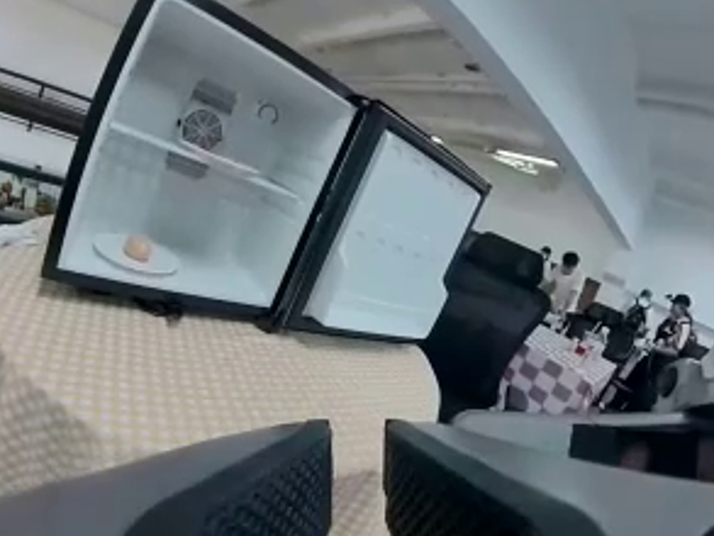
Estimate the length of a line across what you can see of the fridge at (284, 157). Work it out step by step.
Real size: about 46.5 cm
Endpoints: (224, 313), (319, 70)
Apparent size = sqrt((319 - 224)^2 + (313 - 70)^2) = 261 px
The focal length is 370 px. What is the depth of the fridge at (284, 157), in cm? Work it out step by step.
Depth = focal length * real size / apparent size = 370 * 46.5 / 261 = 65.9 cm
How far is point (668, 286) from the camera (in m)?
4.441
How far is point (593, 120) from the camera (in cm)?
294.3
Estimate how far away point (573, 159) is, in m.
2.966
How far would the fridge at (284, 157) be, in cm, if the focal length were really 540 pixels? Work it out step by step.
Depth = focal length * real size / apparent size = 540 * 46.5 / 261 = 96.2 cm
